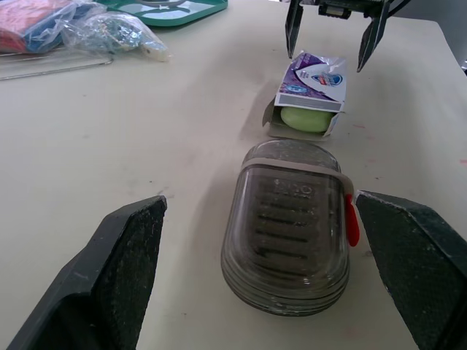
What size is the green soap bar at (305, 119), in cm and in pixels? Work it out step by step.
Actual size ≈ 4.3 cm
Edge pixels: (281, 116), (329, 123)
Apparent size = √((329 - 281)² + (123 - 116)²) = 49 px
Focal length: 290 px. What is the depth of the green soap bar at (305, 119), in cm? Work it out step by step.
Distance from the camera = focal length · actual size / apparent size = 290 · 4.3 / 49 = 25.4 cm
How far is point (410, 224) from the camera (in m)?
0.07
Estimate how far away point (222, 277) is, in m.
0.16
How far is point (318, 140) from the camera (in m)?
0.26
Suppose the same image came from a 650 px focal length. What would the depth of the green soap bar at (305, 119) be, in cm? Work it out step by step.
Distance from the camera = focal length · actual size / apparent size = 650 · 4.3 / 49 = 57.0 cm
